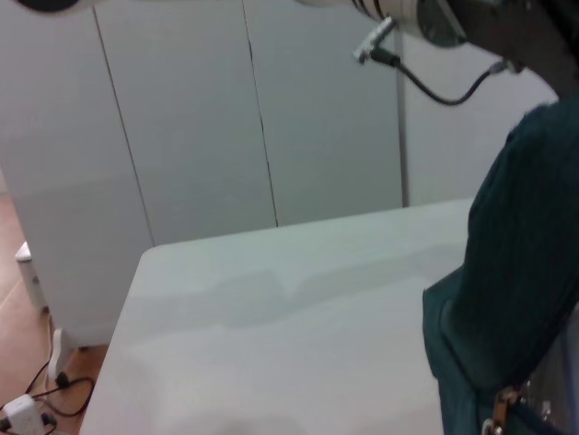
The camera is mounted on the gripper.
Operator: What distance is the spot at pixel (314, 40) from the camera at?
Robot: 129.7 centimetres, roughly.
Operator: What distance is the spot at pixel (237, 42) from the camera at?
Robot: 131.1 centimetres, roughly.
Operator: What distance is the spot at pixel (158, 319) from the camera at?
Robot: 60.2 centimetres, roughly.
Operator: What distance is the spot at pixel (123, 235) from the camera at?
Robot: 154.8 centimetres, roughly.
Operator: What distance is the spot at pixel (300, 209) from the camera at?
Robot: 150.6 centimetres, roughly.
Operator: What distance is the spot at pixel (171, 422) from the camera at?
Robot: 45.9 centimetres, roughly.
